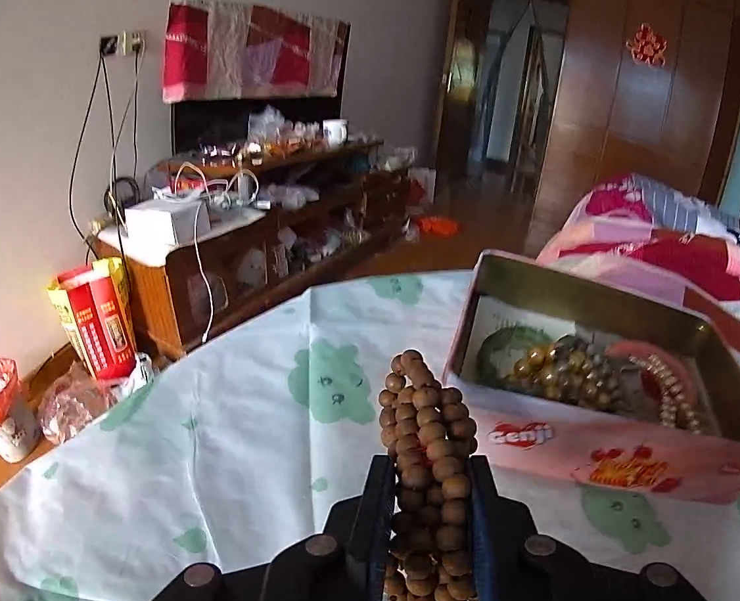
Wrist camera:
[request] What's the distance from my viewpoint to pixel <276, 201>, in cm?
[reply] approx. 123.4 centimeters
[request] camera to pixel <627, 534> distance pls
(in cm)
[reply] approx. 13.7 centimeters
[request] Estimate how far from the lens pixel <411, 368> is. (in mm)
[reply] approx. 142 millimeters
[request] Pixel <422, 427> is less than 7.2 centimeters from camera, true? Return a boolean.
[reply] false
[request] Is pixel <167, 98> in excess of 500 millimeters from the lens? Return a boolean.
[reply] true
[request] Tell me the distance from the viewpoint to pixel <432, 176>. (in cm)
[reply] approx. 275.3 centimeters
